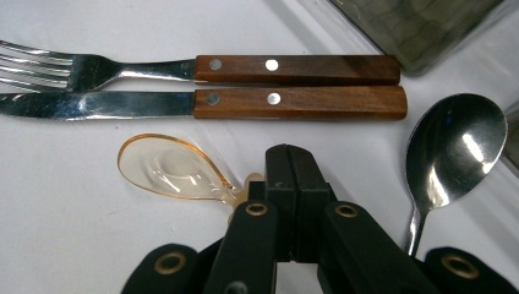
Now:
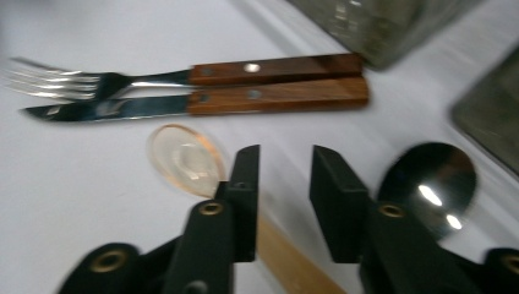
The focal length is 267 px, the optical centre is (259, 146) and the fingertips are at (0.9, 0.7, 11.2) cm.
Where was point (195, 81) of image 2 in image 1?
[201, 76]
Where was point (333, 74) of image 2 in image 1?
[366, 79]
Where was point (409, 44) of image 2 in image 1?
[451, 50]
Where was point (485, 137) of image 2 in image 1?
out of view
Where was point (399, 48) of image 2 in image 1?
[442, 54]
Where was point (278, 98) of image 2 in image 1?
[302, 105]
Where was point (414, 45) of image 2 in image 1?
[454, 51]
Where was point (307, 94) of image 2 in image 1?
[336, 103]
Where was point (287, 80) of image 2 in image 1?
[312, 83]
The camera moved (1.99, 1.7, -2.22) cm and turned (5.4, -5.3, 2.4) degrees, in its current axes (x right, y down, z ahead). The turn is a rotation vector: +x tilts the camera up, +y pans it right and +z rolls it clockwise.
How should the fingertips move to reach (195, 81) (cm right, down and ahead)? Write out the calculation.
Match in image 1: (201, 76)
Lens distortion: small
With the camera's turn undone = (201, 76) rotated by (-5.4, 5.3, -2.4) degrees = (225, 105)
Shift in x = 225 - 195 = 30 px
Pixels from centre = 225 - 259 = -34 px
Depth = (focal length * move right - pixels from centre * move ahead) / shift = (267 * 1.99 - (-34) * (-2.22)) / 30 = (531.33 - 75.48) / 30 = 455.85 / 30 = 15.2 cm
Right of the camera = (x - centre x) * depth / focal length = (195 - 259) * 15.2 / 267 = -3.6 cm
Down from the camera = (y - centre y) * depth / focal length = (81 - 146) * 15.2 / 267 = -3.7 cm
From the fingertips = (right, down, depth) - fingertips = (-3.6, -3.7, 15.2) - (0.9, 0.7, 11.2) = (-4.5, -4.4, 4.0) cm
Is that point where the fingertips would close? no
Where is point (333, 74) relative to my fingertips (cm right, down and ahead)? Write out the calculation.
Match in image 1: (366, 79)
Lens distortion: small
With the camera's turn undone = (366, 79) rotated by (-5.4, 5.3, -2.4) degrees = (391, 98)
Shift in x = 391 - 333 = 58 px
Pixels from centre = 391 - 259 = 132 px
Depth = (focal length * move right - pixels from centre * move ahead) / shift = (267 * 1.99 - 132 * (-2.22)) / 58 = (531.33 - (-293.04)) / 58 = 824.37 / 58 = 14.2 cm
Right of the camera = (x - centre x) * depth / focal length = (333 - 259) * 14.2 / 267 = 3.9 cm
Down from the camera = (y - centre y) * depth / focal length = (74 - 146) * 14.2 / 267 = -3.8 cm
From the fingertips = (right, down, depth) - fingertips = (3.9, -3.8, 14.2) - (0.9, 0.7, 11.2) = (3.0, -4.5, 3.0) cm
Is that point where the fingertips would close? no
